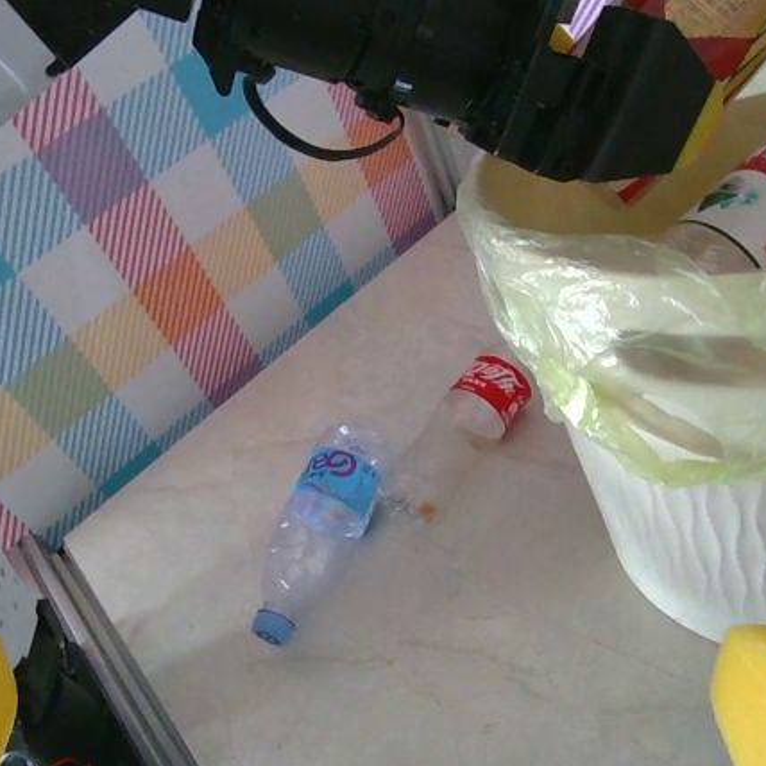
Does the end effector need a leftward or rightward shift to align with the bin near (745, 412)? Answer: Right
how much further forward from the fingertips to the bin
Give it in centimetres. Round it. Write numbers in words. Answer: Seventeen centimetres
